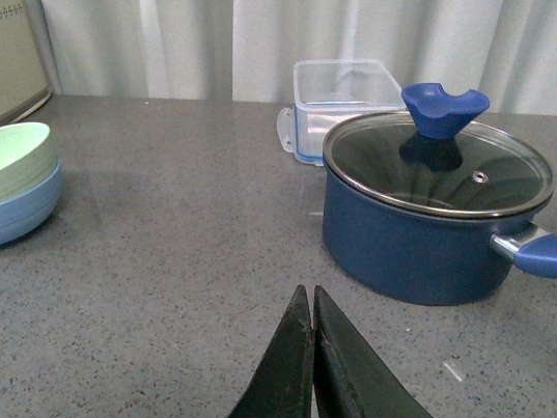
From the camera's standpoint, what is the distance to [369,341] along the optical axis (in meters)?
0.286

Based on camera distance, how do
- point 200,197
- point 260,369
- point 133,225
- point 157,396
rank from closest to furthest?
point 260,369 → point 157,396 → point 133,225 → point 200,197

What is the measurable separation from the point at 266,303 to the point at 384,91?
0.443 m

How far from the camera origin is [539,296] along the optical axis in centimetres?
32.7

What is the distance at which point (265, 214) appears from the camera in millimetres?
414

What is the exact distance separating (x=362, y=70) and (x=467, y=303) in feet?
1.457

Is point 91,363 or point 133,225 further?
point 133,225

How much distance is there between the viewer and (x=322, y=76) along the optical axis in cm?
66.3

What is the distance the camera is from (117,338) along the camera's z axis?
11.13 inches

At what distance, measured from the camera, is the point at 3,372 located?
258 millimetres

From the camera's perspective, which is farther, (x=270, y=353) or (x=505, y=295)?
(x=505, y=295)

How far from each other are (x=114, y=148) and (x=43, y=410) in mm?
370

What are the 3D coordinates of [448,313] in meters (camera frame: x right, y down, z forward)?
(0.125, 0.077, 0.308)

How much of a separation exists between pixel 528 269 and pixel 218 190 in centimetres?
30.0

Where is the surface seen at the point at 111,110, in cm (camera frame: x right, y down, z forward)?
(-27.1, -16.0, 65.8)

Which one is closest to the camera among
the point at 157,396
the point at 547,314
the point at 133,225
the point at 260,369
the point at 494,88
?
the point at 260,369

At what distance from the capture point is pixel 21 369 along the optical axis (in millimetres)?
260

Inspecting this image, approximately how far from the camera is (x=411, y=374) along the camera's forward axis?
26.5 cm

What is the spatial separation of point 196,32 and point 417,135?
459mm

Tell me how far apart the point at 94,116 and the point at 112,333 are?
17.87 inches

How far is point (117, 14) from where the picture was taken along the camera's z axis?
2.145 feet

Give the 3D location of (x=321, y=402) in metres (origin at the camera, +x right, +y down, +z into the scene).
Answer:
(0.009, 0.039, 0.084)

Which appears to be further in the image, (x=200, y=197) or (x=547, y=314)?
(x=200, y=197)
